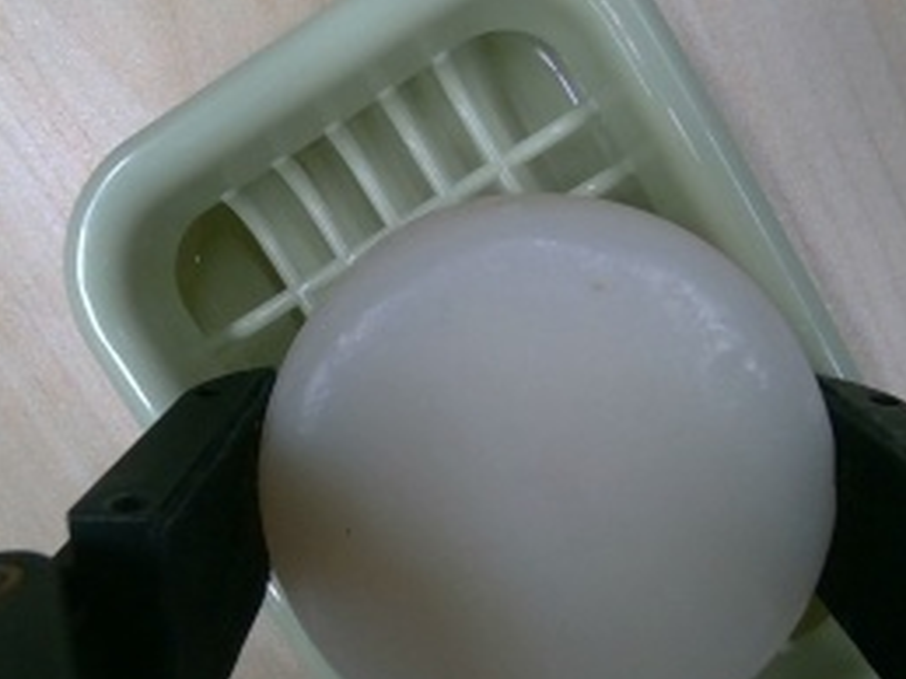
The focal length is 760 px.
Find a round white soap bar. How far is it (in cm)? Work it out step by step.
Pixel: (547, 449)
Edge pixels: (264, 477), (830, 477)
Size in pixels = 830 − 264 = 566 px
Actual size ≈ 5.6 cm
Distance from the camera = focal length × actual size ÷ size in pixels = 760 × 5.6 ÷ 566 = 7.5 cm
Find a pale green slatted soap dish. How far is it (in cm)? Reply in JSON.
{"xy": [487, 78], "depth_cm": 10.6}
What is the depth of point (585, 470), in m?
0.07
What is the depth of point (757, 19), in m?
0.12
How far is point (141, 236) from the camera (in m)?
0.10
